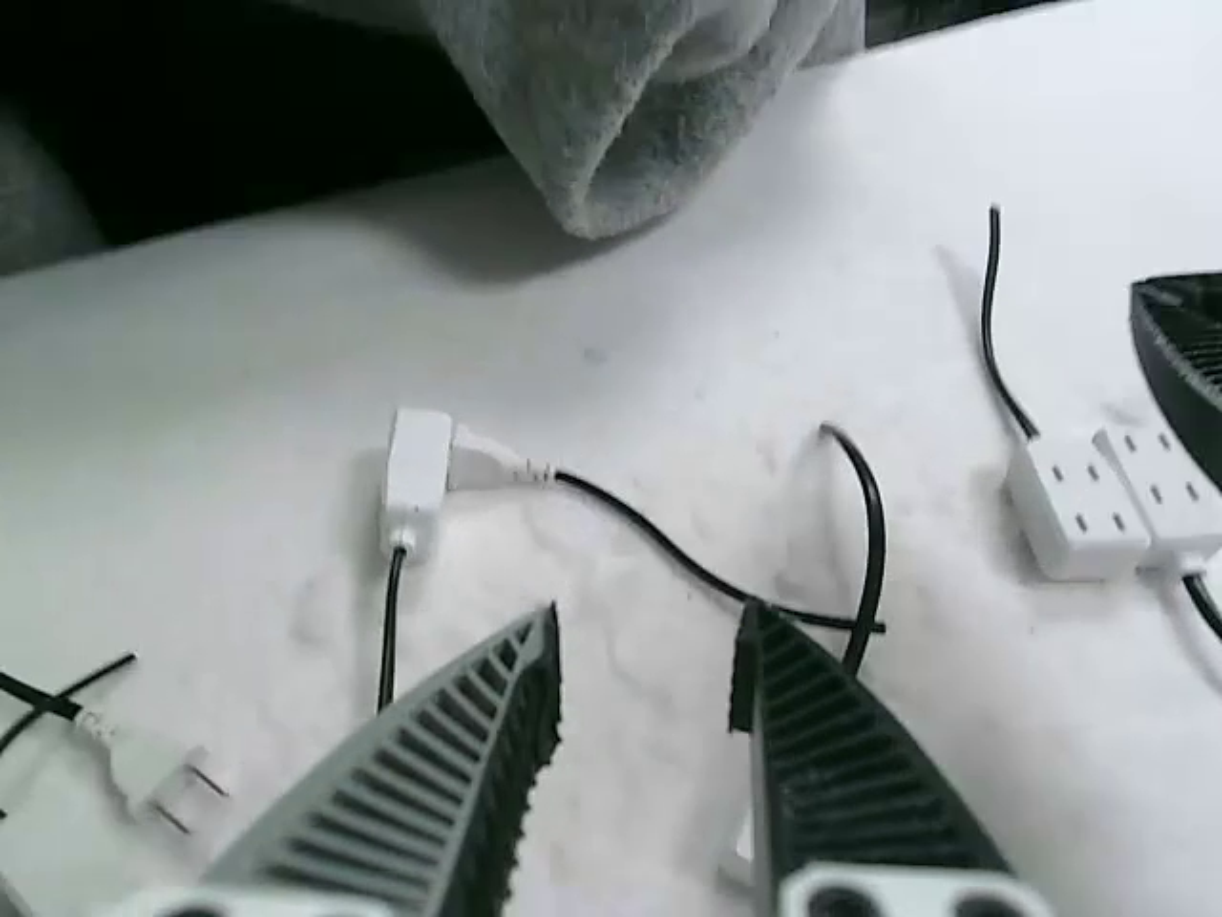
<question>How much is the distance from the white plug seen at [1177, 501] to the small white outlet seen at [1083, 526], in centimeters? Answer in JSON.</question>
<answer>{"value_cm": 3.2}</answer>
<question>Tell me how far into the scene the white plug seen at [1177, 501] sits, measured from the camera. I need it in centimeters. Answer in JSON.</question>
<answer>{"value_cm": 27.0}</answer>
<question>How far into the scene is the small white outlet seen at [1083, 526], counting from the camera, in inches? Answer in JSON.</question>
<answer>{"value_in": 10.5}</answer>
